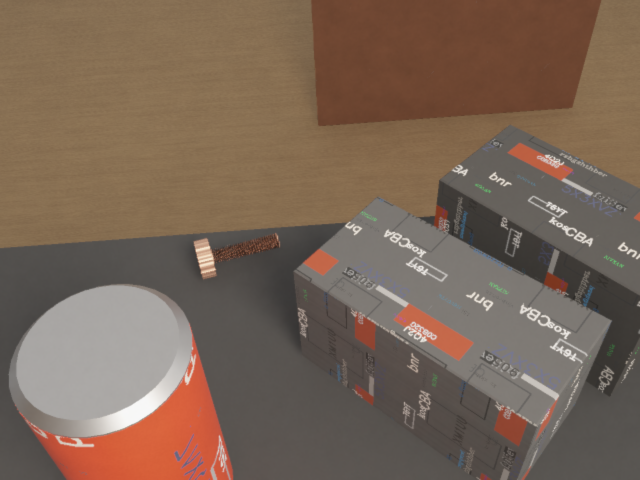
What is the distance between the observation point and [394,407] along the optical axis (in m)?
0.35

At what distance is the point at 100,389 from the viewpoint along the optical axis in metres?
0.24

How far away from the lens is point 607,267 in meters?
0.32

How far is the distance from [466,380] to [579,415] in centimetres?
10.4

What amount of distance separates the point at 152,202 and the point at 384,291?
1585mm

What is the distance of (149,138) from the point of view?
2021mm

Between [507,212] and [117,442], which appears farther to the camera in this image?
[507,212]

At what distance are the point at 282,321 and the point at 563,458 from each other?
0.547ft

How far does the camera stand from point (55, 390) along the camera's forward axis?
0.24m

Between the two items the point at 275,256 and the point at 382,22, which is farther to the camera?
the point at 382,22

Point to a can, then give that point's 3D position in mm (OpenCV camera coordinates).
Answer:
(119, 389), at (-69, 51, 239)

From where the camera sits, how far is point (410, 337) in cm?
30.7

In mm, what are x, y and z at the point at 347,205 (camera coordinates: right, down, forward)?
(71, -89, 1797)

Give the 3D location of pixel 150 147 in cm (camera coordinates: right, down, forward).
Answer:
(-48.4, -26.4, 199.3)

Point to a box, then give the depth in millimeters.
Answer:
(446, 339), 306 millimeters

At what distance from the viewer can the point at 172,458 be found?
26.3 cm

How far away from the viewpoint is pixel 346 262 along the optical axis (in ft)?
1.11

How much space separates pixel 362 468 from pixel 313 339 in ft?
0.23

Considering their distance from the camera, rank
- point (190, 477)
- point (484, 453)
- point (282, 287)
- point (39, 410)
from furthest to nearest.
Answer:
1. point (282, 287)
2. point (484, 453)
3. point (190, 477)
4. point (39, 410)
